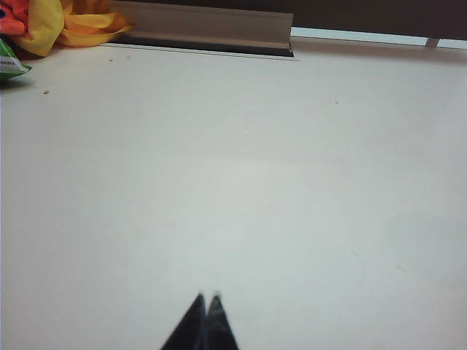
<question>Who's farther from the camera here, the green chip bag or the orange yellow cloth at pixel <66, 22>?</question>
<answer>the orange yellow cloth</answer>
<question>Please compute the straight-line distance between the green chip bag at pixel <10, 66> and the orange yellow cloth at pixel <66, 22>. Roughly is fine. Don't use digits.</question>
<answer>one hundred ninety-four millimetres</answer>
